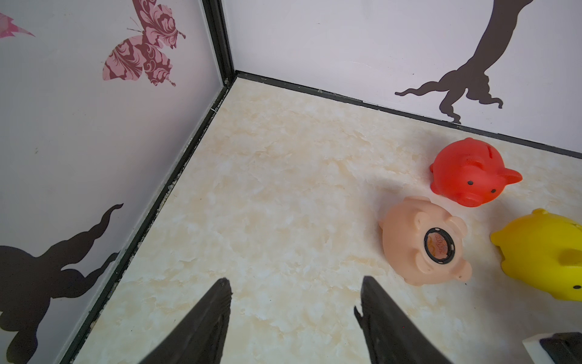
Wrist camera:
How far apart are the fingertips and the peach-pink piggy bank @ (423,233)?
approximately 10.1in
What distance lies between the red piggy bank @ (471,175) and the tips of the gripper?
approximately 15.5in
